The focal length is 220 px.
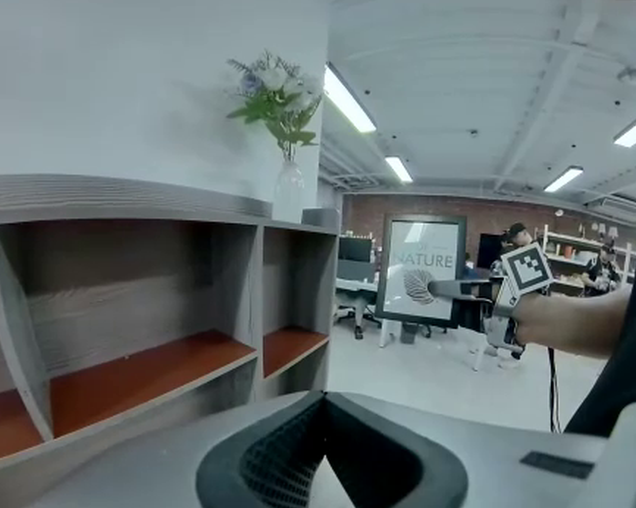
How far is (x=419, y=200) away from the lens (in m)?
4.529

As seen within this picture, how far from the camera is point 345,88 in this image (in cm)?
158.6

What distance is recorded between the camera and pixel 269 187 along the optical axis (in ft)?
1.710

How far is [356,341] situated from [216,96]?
277.1 cm

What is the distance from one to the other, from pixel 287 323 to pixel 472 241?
4698 millimetres

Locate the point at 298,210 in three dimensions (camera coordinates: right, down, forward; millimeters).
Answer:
(-39, -89, 456)

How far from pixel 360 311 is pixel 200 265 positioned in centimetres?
267.2

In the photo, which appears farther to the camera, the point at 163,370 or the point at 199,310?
the point at 199,310

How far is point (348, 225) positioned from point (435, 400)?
4.139m

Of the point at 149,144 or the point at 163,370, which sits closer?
the point at 163,370

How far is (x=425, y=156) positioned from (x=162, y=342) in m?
4.370

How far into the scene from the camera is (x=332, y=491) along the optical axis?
0.671 meters

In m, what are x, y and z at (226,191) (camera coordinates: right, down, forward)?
(-0.179, -0.126, 0.423)

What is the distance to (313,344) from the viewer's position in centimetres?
51.0

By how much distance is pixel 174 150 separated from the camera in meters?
0.323

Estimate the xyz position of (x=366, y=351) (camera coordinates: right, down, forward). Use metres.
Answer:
(0.566, 1.129, 2.374)

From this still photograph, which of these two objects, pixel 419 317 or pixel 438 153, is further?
pixel 438 153

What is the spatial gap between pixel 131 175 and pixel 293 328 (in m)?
0.510

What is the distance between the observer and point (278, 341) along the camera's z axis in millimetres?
512

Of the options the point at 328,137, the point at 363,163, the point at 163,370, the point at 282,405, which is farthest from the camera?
the point at 363,163

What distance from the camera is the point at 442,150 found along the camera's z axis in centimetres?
326.1

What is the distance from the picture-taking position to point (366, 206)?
16.378 feet

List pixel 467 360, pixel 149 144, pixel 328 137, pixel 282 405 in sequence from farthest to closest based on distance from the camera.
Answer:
pixel 328 137 → pixel 467 360 → pixel 149 144 → pixel 282 405
